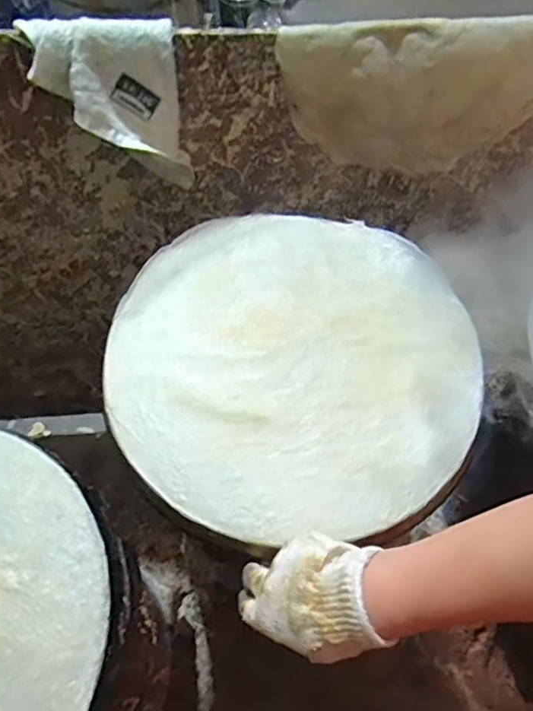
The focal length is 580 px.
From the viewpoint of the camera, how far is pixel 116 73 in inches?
27.62

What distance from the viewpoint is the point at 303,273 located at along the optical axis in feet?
2.20

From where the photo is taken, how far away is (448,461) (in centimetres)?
55.2

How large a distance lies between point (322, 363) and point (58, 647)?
34.7 cm

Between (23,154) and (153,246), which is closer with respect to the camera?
(23,154)

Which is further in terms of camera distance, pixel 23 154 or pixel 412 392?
pixel 23 154

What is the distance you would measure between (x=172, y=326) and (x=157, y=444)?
129mm

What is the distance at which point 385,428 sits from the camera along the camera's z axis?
55.8 centimetres

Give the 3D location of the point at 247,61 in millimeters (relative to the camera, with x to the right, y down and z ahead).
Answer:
(-22, -352, 715)

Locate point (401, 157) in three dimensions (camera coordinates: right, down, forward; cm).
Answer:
(19.3, -28.4, 84.2)

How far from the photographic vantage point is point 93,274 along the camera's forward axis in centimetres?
101.9

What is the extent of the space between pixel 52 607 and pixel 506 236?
0.91 meters

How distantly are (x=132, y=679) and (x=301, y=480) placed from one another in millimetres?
317

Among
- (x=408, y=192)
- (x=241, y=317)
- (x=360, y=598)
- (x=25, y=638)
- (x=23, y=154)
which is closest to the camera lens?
(x=360, y=598)

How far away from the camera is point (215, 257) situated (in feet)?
2.21

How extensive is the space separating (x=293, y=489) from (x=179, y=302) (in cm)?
23.7

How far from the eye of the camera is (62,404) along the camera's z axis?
144.5 cm

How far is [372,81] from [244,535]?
0.56 m

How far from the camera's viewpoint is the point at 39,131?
778 millimetres

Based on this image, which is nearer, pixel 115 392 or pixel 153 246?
pixel 115 392

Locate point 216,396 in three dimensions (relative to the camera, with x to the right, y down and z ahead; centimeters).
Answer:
(-5.0, 4.1, 58.6)

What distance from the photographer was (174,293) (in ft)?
2.09

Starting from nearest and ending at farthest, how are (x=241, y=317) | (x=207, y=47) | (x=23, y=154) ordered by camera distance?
(x=241, y=317), (x=207, y=47), (x=23, y=154)
